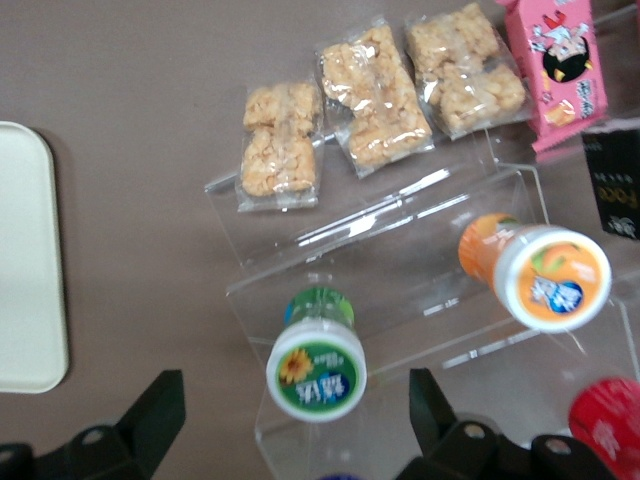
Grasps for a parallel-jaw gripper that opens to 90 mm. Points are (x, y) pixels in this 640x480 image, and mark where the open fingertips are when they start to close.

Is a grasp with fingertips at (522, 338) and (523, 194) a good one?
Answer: Yes

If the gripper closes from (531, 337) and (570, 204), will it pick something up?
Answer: Yes

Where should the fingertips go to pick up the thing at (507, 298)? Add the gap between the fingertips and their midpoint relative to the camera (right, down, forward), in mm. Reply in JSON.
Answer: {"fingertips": [[497, 324], [563, 210]], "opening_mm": 77, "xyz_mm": [122, 17, 227]}

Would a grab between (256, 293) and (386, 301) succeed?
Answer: No

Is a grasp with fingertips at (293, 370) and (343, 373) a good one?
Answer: No

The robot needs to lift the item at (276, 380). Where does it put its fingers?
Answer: [[256, 348], [381, 357]]

